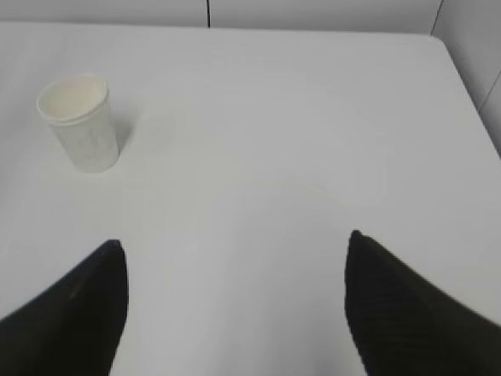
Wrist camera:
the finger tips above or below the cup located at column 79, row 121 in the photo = below
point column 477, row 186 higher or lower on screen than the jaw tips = higher
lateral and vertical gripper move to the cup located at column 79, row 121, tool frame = 15.2 centimetres left, 5.2 centimetres down
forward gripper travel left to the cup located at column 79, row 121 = 31.5 centimetres
